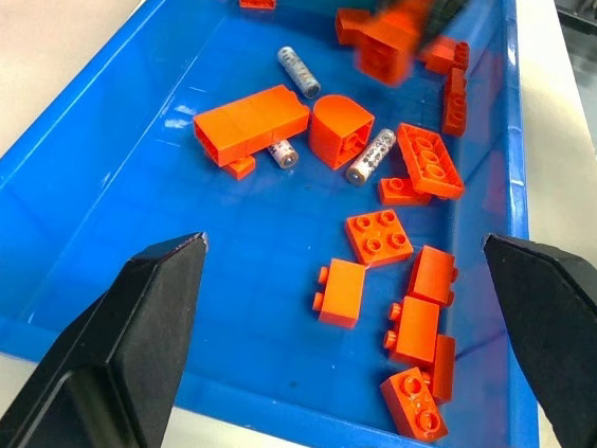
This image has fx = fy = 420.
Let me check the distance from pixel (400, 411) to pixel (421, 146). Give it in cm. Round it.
~15 centimeters

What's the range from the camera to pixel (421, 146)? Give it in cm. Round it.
~26 centimeters

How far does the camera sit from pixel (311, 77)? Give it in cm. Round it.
~29 centimeters

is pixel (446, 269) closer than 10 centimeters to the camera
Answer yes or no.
No

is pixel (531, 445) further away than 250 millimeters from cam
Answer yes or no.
No

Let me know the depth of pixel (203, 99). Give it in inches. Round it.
~11 inches

